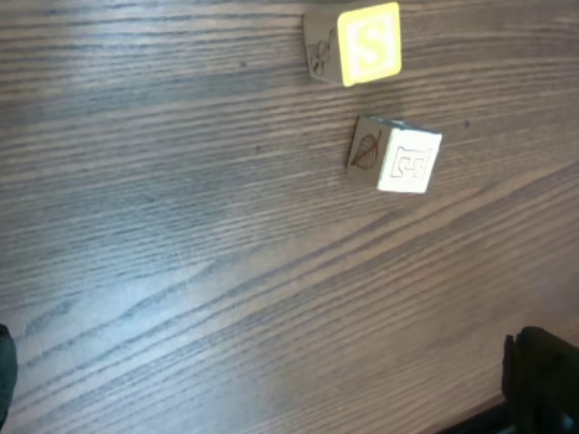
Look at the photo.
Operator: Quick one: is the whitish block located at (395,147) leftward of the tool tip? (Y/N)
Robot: N
